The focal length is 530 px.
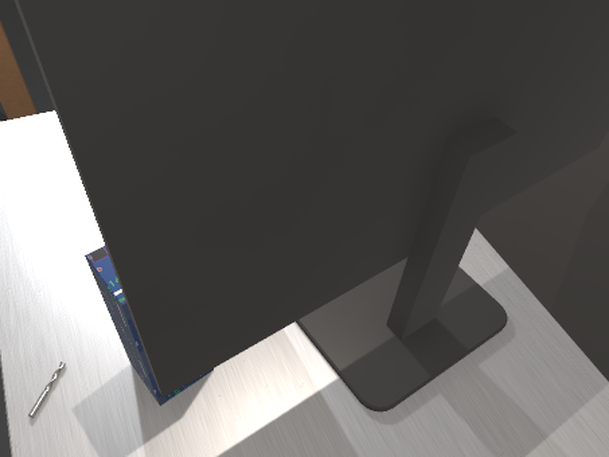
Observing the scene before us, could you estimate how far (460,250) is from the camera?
0.524 m

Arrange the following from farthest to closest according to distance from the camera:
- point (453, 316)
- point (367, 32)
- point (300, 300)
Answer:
point (453, 316) → point (300, 300) → point (367, 32)

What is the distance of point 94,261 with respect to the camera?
1.418ft

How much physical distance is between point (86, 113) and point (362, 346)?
441 mm

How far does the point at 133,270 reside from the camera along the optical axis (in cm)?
30.2

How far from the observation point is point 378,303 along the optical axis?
2.083 ft

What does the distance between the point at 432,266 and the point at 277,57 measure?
30.1cm

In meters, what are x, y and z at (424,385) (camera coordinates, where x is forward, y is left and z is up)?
(0.570, -0.130, -0.170)

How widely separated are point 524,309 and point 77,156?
573 mm

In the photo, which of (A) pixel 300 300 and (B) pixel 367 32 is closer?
(B) pixel 367 32

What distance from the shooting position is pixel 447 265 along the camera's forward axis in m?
0.529

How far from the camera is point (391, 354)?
589mm

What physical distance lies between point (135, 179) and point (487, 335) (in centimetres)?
48.2

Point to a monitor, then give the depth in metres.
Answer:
(331, 120), 0.321 metres

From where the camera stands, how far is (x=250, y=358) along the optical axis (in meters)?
0.588

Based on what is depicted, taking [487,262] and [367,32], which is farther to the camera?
[487,262]

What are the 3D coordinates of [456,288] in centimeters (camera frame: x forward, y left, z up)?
(65.6, -18.7, -7.4)

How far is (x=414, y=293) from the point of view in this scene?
0.538 meters
